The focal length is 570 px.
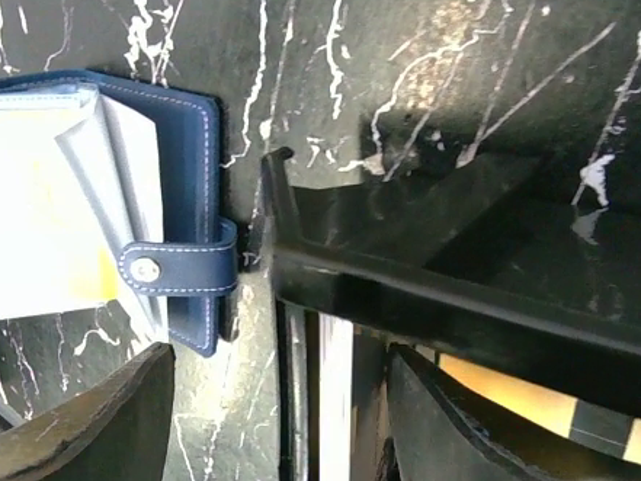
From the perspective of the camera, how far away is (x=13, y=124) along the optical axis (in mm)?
194

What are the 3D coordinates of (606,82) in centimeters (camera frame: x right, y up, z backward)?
(6.2, 3.4, -12.9)

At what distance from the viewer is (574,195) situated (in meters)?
0.140

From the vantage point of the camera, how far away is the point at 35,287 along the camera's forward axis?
0.736ft

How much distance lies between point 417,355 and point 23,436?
0.083 m

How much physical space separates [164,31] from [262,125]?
4.9 cm

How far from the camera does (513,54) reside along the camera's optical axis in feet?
0.450

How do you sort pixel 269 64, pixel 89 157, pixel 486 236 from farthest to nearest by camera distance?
pixel 89 157 → pixel 269 64 → pixel 486 236

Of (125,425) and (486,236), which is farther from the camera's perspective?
(486,236)

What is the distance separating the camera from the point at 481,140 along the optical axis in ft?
0.485

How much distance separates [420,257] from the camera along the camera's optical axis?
0.100 meters

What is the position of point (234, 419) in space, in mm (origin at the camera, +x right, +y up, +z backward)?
(-39, -80, -249)

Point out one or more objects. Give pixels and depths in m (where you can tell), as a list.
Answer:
- clasp strap (175, 271): 0.193 m
- tan card (531, 400)
- black tray (473, 294): 0.087 m

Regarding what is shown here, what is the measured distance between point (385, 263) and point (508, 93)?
69mm

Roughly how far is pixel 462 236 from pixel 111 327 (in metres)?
0.220

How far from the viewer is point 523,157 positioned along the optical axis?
0.470 ft

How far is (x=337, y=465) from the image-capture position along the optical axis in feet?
0.433

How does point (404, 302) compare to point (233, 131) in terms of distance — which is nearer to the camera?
point (404, 302)
